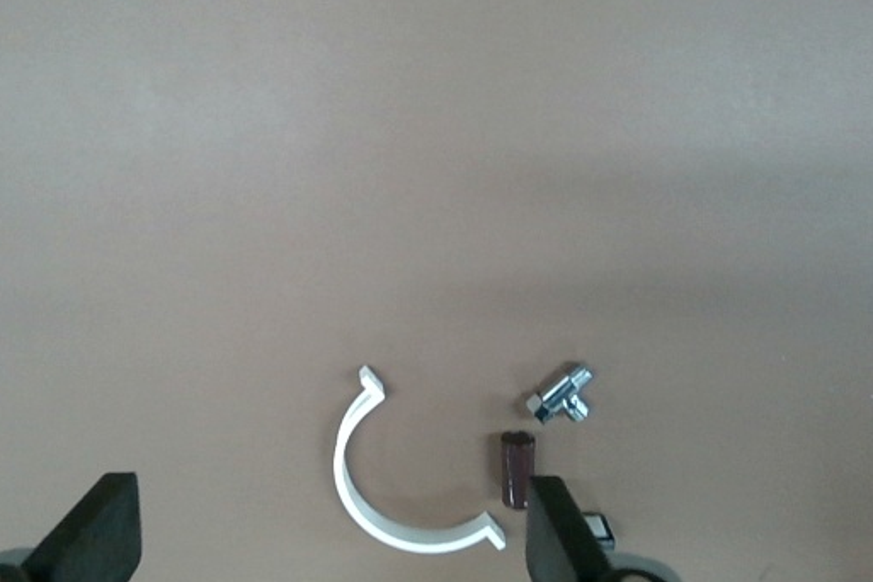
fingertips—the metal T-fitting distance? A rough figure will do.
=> About 17 inches from the metal T-fitting.
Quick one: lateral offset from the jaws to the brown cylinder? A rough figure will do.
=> Maybe 5 inches to the right.
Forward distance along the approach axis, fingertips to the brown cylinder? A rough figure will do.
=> 15 inches forward.
